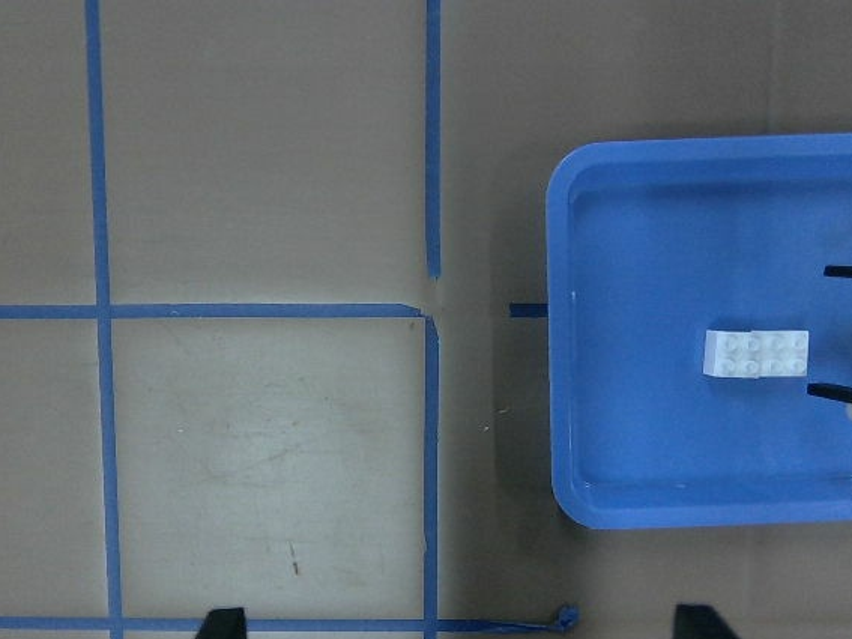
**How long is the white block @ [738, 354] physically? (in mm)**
70 mm

